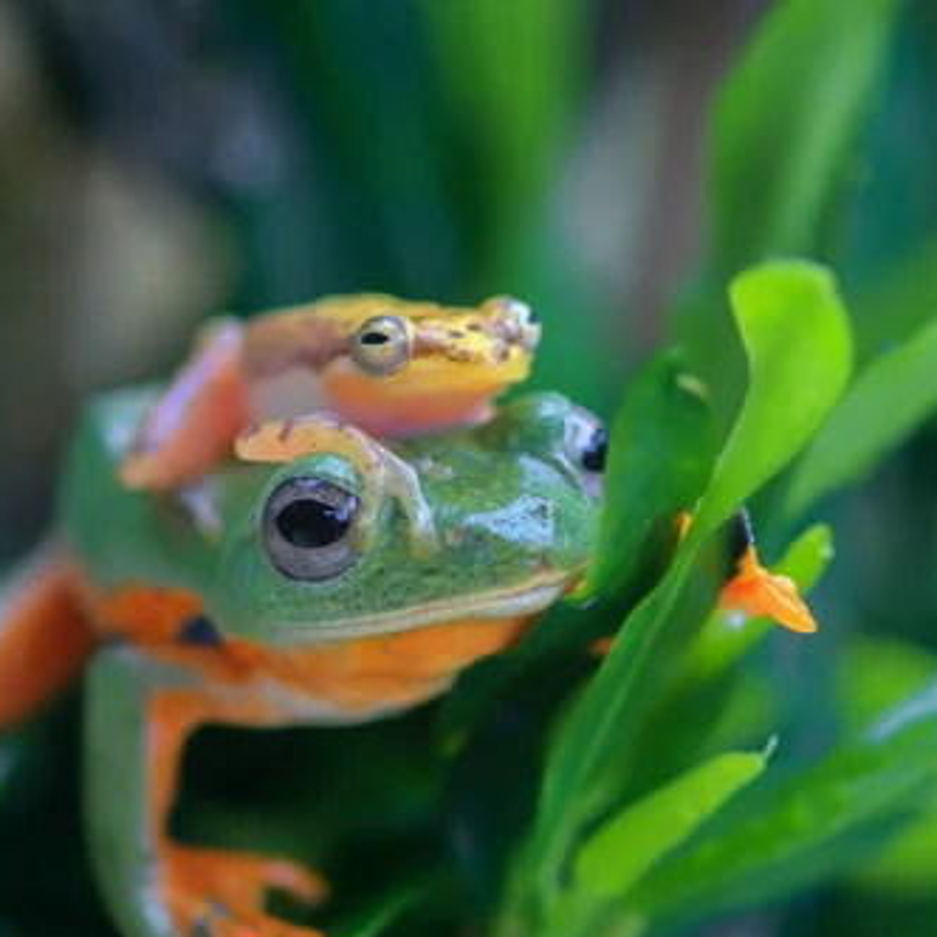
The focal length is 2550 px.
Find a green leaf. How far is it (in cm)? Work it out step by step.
Pixel: (690, 591)
Edges: (537, 879), (831, 275)
Size in pixels = √((831 - 537)² + (879 - 275)²) = 672 px
Actual size ≈ 4.6 cm
Distance from the camera = focal length · actual size / size in pixels = 2550 · 4.6 / 672 = 17.5 cm
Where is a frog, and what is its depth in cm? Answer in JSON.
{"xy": [173, 659], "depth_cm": 20.6}
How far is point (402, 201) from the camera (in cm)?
26.7
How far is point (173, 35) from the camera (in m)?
0.291
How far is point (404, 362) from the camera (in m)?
0.181
